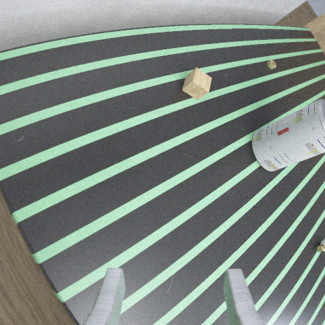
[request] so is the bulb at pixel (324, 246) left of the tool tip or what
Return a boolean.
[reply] False
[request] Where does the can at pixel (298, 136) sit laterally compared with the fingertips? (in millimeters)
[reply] 154 millimeters to the right.
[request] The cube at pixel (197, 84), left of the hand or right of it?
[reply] Right.
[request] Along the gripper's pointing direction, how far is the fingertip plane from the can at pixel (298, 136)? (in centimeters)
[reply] Approximately 21.1 centimeters.
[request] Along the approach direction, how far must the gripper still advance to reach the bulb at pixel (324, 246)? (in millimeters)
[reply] Approximately 227 millimeters.
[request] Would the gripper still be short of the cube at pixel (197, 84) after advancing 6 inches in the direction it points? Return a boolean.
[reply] True
